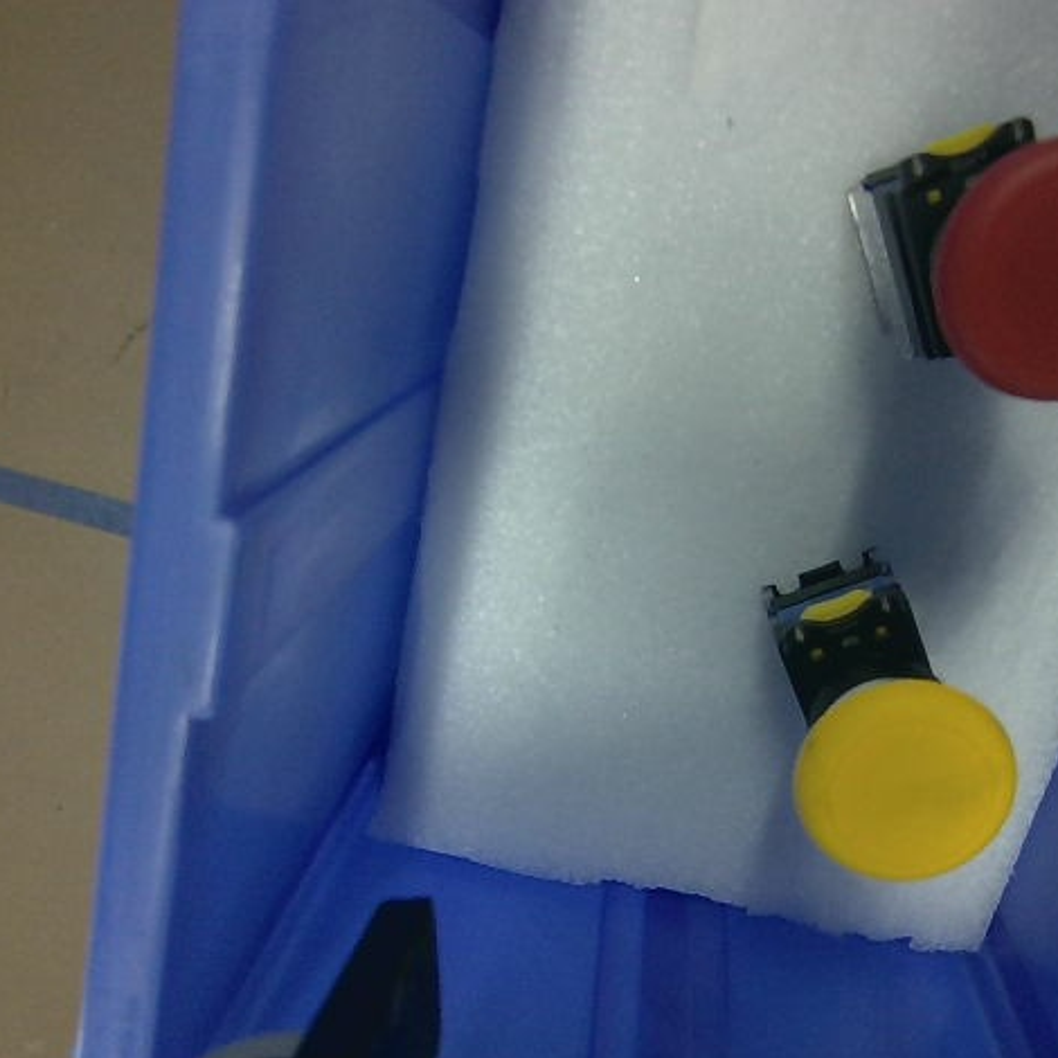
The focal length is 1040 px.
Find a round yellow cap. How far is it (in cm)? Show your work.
Position in the image: (908, 775)
Opposite edges: (793, 779), (1016, 779)
Span in pixels = 1016 - 793 = 223 px
True span: about 3.7 cm
Depth = focal length * true span / span in pixels = 1040 * 3.7 / 223 = 17.3 cm
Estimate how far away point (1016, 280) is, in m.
0.15
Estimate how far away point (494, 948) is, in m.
0.25
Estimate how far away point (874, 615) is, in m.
0.21
